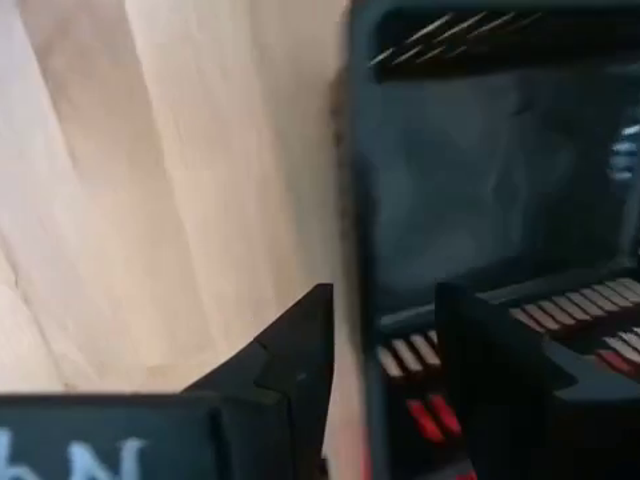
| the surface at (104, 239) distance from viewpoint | 268 millimeters |
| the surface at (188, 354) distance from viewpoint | 311 millimeters |
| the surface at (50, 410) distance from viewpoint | 36 millimeters |
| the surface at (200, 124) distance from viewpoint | 264 millimeters |
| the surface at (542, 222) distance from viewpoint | 333 millimeters |
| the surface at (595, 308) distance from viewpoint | 319 millimeters |
